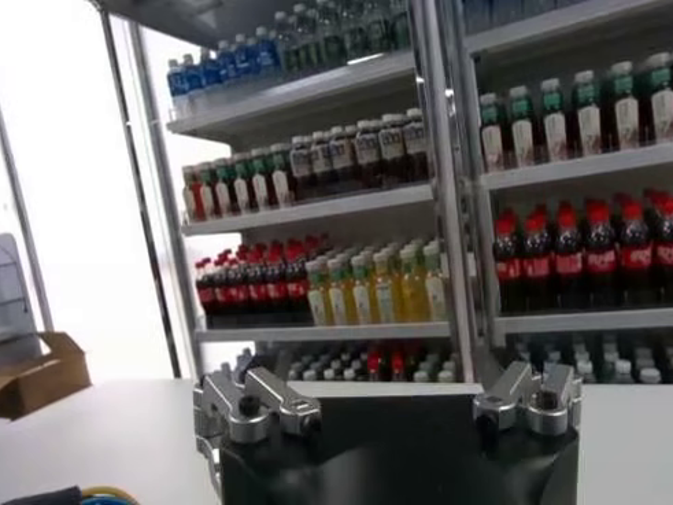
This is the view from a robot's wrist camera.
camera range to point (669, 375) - 3.2 ft.
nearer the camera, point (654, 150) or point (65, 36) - Point (654, 150).
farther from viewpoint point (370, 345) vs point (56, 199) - Point (56, 199).
